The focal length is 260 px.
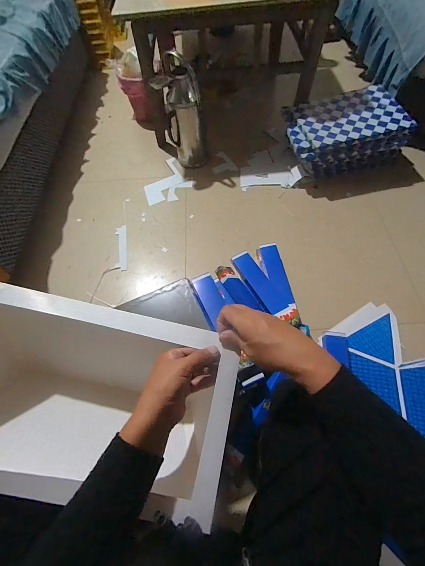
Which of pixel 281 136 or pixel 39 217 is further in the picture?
pixel 281 136

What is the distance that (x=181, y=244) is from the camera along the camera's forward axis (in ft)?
3.452

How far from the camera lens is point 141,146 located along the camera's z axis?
54.50 inches

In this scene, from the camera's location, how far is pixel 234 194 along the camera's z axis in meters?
1.186

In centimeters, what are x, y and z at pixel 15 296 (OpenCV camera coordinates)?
(-28.2, 1.9, 37.2)

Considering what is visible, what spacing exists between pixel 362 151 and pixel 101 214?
46.16 inches

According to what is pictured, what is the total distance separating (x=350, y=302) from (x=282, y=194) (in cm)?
55.7

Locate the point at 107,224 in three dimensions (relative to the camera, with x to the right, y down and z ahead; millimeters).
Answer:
(-453, -251, 1121)

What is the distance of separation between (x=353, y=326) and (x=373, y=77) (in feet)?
4.406

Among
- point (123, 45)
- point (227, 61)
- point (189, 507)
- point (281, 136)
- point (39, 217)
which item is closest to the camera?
point (189, 507)

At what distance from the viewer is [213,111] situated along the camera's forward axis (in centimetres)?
146.6

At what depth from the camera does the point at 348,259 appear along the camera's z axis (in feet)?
3.235

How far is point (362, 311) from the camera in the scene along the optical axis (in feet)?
2.881

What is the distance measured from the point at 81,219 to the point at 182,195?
0.456m

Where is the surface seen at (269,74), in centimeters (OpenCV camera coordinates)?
(36.3, -133.8, 166.6)

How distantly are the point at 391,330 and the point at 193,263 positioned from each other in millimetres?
710

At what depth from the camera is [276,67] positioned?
1.629 meters

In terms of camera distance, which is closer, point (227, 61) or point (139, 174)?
point (139, 174)

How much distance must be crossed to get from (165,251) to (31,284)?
0.637 m

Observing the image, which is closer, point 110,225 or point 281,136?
point 110,225

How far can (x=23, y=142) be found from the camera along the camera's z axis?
3.330 feet

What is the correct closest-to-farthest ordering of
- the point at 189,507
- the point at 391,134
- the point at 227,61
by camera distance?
1. the point at 189,507
2. the point at 391,134
3. the point at 227,61

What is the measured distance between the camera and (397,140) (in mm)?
1047
